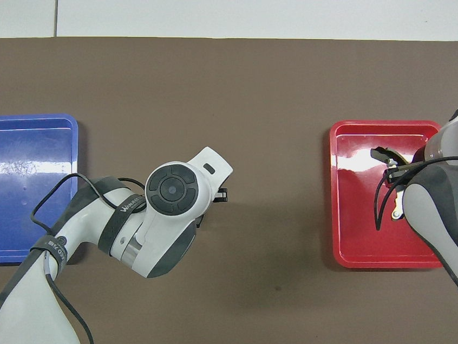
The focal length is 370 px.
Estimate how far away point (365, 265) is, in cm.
81.0
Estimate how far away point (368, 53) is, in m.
0.896
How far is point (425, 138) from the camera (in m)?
0.865
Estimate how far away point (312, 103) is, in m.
0.883
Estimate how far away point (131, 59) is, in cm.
89.3
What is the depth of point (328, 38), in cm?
90.3
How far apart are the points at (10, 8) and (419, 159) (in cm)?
98.2
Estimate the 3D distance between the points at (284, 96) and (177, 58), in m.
0.272
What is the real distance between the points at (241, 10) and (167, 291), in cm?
69.8
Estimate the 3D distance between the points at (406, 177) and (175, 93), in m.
0.533
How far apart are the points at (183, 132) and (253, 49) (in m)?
0.264
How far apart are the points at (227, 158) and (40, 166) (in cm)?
43.6
